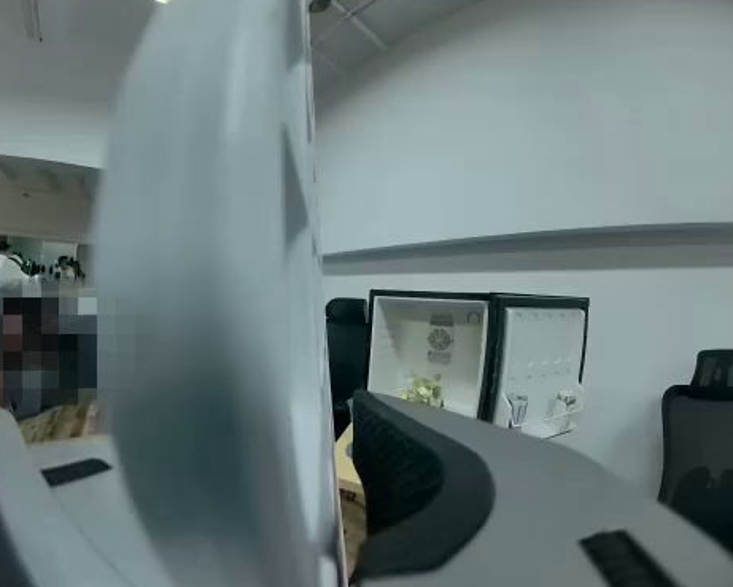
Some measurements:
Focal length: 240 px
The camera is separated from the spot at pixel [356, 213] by 159.4 centimeters.
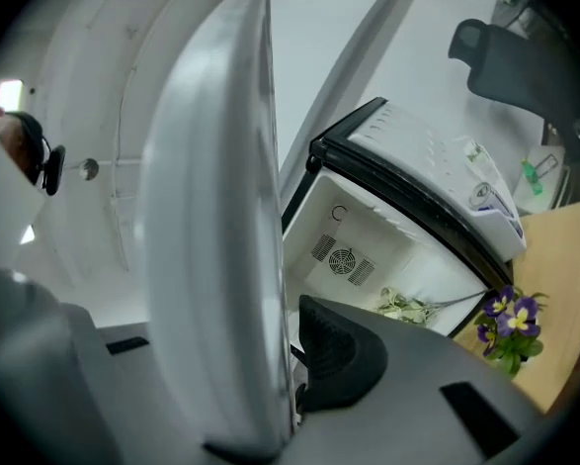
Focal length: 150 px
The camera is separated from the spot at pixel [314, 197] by 27.4 centimeters.
